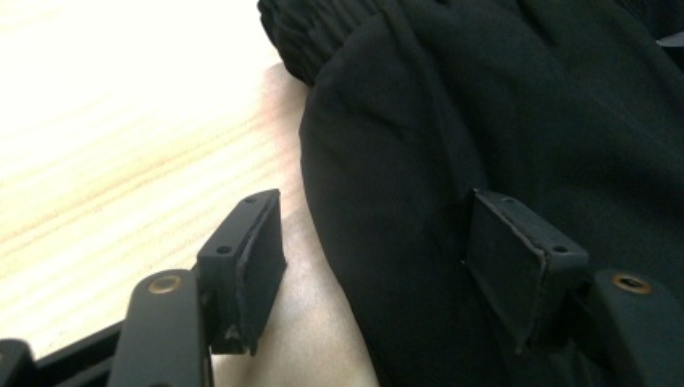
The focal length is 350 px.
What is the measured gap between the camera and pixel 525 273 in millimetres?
73

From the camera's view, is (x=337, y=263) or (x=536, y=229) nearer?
(x=536, y=229)

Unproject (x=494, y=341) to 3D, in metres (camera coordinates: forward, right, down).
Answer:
(0.089, 0.039, 0.038)

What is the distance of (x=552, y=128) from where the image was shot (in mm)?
105

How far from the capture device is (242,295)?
0.073m

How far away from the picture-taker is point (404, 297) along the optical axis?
3.69 inches

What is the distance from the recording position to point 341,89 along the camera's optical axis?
0.108 m

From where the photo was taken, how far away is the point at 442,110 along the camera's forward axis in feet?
0.332

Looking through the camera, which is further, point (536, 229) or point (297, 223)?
point (297, 223)

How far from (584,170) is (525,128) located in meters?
0.024

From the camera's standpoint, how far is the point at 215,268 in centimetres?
7.0

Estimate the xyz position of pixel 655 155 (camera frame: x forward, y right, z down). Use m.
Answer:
(0.105, 0.096, -0.011)

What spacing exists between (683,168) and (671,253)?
0.027 m

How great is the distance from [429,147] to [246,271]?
6.1 centimetres

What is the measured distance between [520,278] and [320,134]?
0.071 meters

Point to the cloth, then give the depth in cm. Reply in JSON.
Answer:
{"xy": [499, 97], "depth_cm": 10.1}

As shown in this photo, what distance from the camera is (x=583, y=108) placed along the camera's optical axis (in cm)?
10.6
